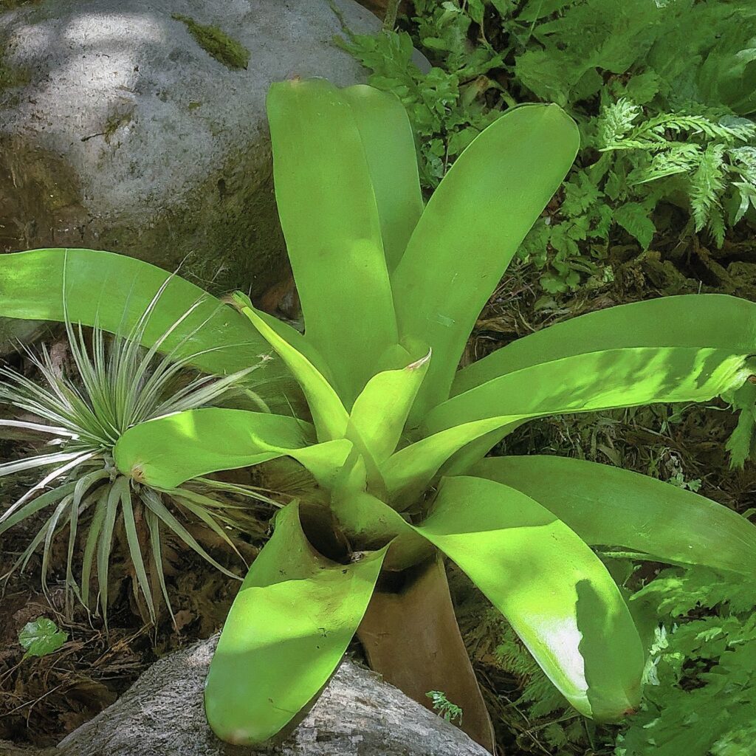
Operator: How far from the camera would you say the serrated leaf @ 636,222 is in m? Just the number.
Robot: 1.173
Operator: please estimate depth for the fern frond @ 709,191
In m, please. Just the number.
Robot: 1.112
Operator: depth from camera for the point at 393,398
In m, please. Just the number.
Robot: 0.869
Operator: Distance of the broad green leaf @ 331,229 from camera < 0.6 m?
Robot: no
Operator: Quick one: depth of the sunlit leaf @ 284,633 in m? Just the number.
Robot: 0.827
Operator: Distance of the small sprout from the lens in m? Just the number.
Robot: 1.020
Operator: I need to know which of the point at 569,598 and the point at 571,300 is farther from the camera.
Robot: point at 571,300
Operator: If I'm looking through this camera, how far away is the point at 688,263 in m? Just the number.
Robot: 1.250
